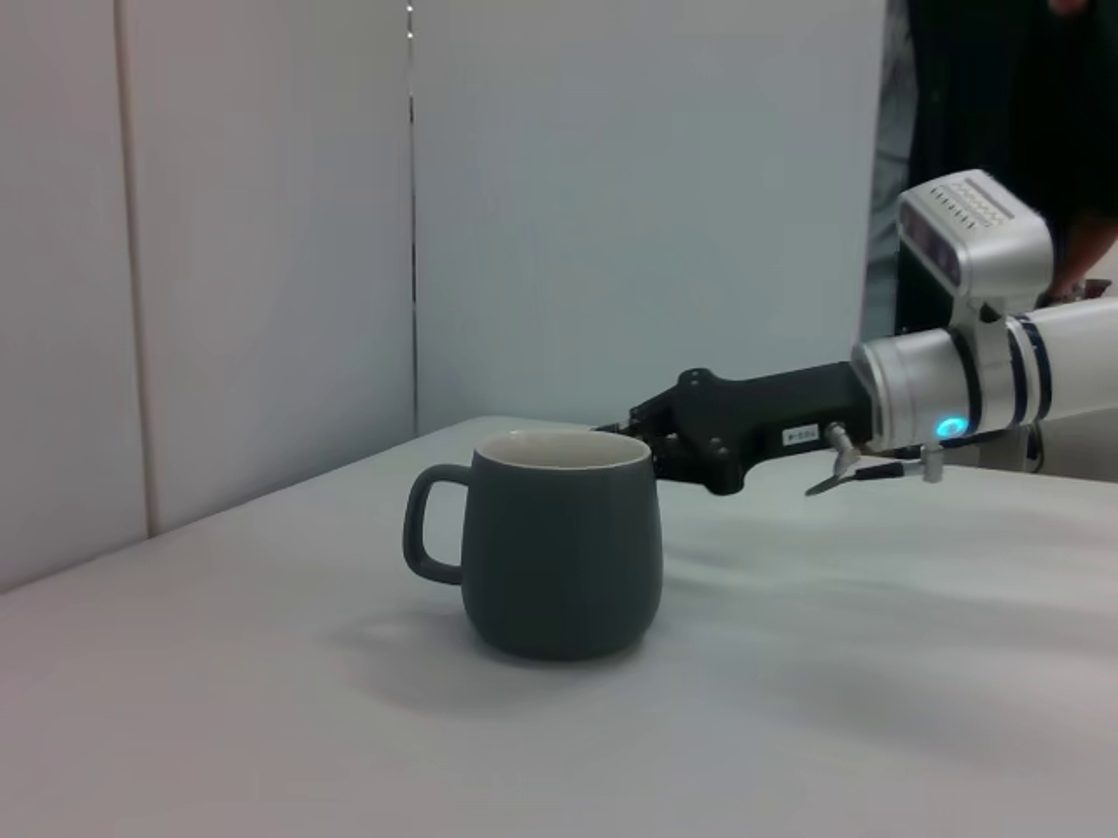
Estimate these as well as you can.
> Would a ruler show the cup as wider than 20 centimeters? Yes or no?
No
> Where along the depth axis is the cup, counting from the camera, in cm? Round it. Tell me briefly.
The depth is 45 centimeters.
